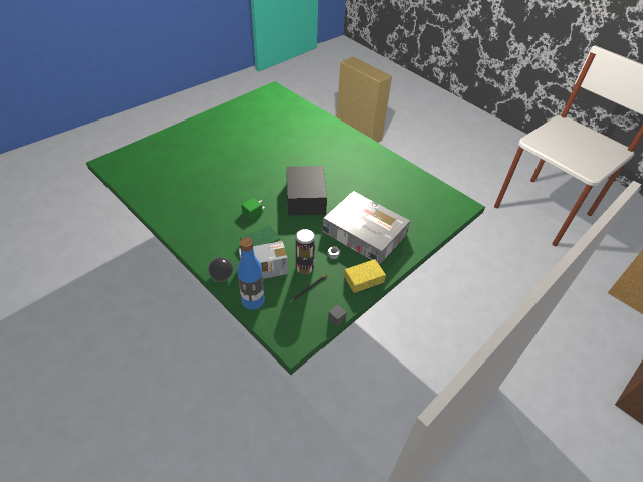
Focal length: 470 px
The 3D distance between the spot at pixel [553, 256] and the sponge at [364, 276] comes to 1.67 meters.
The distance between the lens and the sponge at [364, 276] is 1.27 meters.
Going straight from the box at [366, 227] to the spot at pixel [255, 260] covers 0.39 meters.
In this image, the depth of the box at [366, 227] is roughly 1.37 meters.
